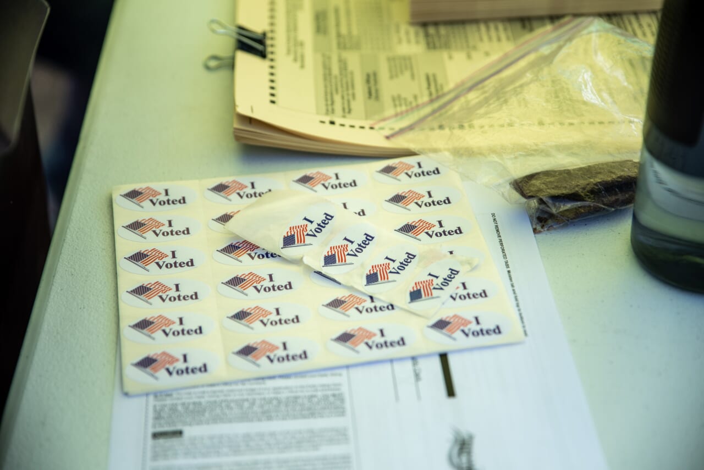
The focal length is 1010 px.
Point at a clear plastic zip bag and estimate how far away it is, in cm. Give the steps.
Position in the image: (544, 122)
Edges: (400, 145), (645, 97)
Apparent size = √((645 - 400)² + (145 - 97)²) = 250 px
Real size ≈ 15.3 cm
Distance = focal length × real size / apparent size = 1010 × 15.3 / 250 = 61.8 cm
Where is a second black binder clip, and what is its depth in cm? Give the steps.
Position in the image: (241, 43)
Edges: (205, 57), (265, 37)
Apparent size = √((265 - 205)² + (57 - 37)²) = 63 px
Real size ≈ 4.3 cm
Distance = focal length × real size / apparent size = 1010 × 4.3 / 63 = 68.9 cm
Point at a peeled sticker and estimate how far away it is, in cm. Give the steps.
Position in the image: (354, 250)
Edges: (240, 211), (455, 283)
Apparent size = √((455 - 240)² + (283 - 211)²) = 227 px
Real size ≈ 12.6 cm
Distance = focal length × real size / apparent size = 1010 × 12.6 / 227 = 56.1 cm
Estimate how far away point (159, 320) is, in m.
0.534
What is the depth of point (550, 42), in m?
0.664
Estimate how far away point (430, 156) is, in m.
0.610
